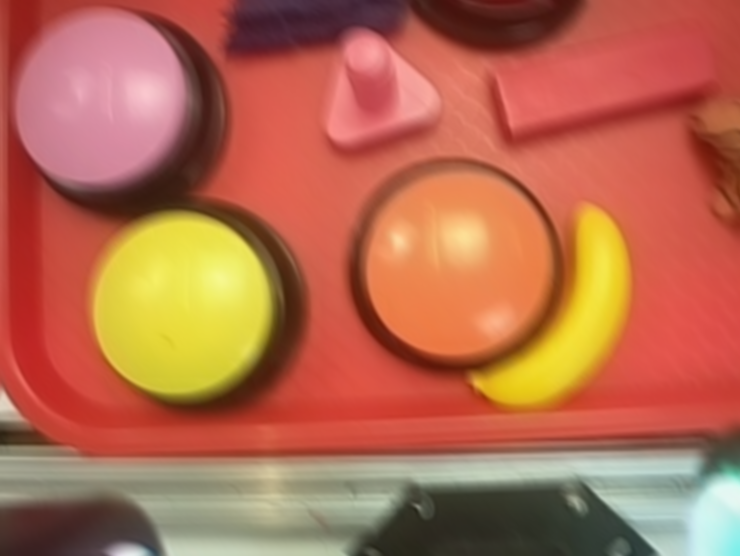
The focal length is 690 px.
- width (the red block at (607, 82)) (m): 0.031
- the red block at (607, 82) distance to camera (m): 0.283
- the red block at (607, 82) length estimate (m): 0.093
